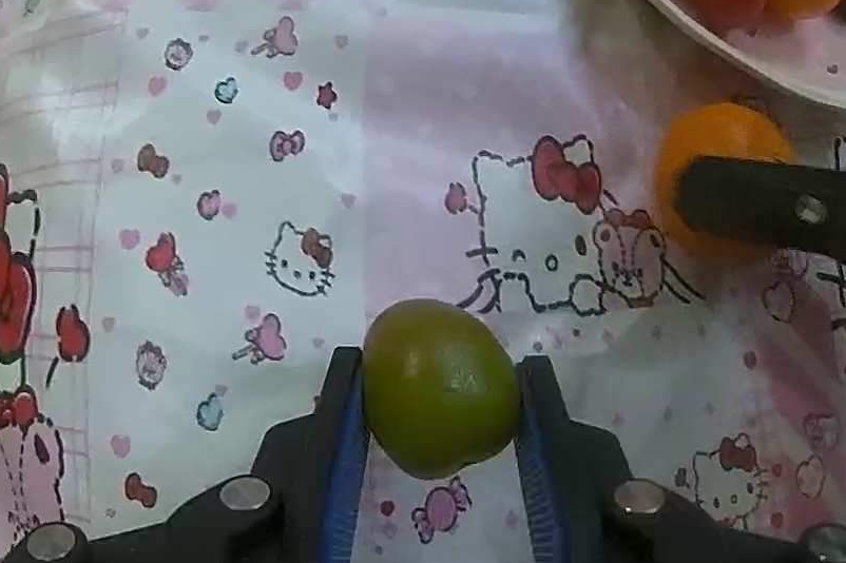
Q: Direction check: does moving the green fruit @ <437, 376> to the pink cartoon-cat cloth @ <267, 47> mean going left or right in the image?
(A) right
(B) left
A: (B)
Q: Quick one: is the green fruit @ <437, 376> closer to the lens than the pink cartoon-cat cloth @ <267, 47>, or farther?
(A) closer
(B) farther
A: (A)
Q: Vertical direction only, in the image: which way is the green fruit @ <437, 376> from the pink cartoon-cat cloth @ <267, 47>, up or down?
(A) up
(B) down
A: (B)
